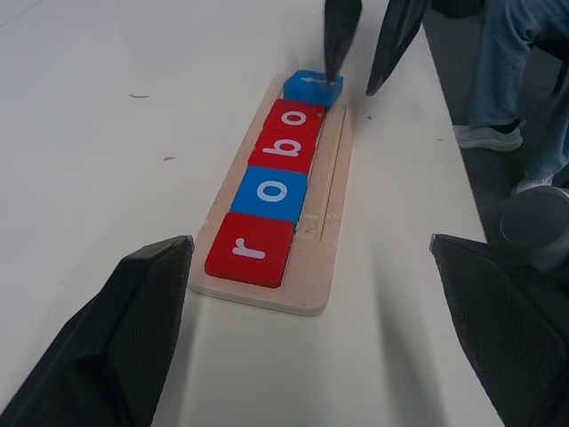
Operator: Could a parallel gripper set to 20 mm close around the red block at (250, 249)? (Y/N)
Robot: N
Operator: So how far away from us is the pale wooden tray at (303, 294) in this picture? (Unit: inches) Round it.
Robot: 6 in
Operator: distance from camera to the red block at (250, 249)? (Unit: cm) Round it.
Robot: 15 cm
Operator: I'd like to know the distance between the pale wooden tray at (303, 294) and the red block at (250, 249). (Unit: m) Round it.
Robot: 0.03 m
